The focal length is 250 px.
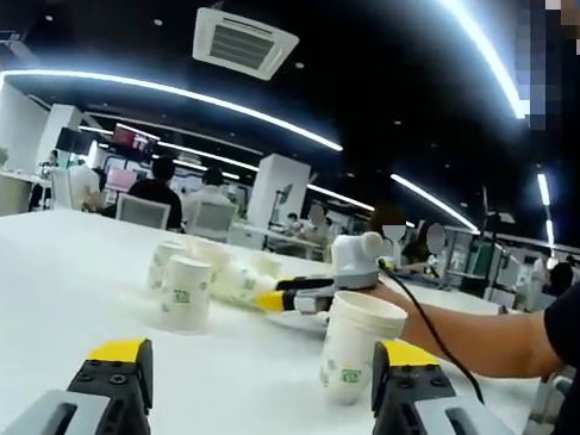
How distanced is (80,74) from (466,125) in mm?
5848

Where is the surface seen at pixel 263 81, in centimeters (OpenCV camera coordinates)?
(-30.6, -176.6, 293.4)

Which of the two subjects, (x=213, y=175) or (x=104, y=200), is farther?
(x=213, y=175)

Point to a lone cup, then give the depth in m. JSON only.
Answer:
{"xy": [357, 348], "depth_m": 0.185}

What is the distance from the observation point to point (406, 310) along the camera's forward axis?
300mm

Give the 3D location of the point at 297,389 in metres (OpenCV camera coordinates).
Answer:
(0.010, 0.164, 0.203)

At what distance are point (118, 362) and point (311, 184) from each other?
5.43m

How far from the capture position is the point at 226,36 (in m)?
1.93

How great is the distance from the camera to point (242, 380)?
0.20 meters

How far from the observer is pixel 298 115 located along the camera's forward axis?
3.67 metres

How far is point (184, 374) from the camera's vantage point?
17.8 cm

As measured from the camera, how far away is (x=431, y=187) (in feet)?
15.75

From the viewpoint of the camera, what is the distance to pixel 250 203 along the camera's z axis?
17.470 ft

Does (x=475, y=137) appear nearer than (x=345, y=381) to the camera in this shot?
No

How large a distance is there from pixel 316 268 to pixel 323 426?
90.1cm

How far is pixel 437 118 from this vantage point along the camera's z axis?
2.62 m

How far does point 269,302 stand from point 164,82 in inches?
160.62

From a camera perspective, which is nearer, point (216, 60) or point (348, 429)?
point (348, 429)
